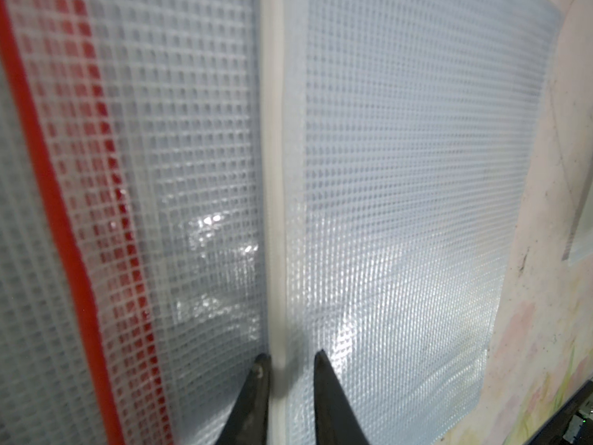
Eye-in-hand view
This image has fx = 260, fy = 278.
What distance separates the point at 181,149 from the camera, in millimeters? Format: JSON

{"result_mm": 65}

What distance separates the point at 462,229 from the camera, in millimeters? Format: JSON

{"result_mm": 137}

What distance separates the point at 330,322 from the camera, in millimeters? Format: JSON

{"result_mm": 106}

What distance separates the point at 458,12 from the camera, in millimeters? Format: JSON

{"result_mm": 100}

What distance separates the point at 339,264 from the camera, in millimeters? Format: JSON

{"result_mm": 101}

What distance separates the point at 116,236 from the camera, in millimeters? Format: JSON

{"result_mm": 63}

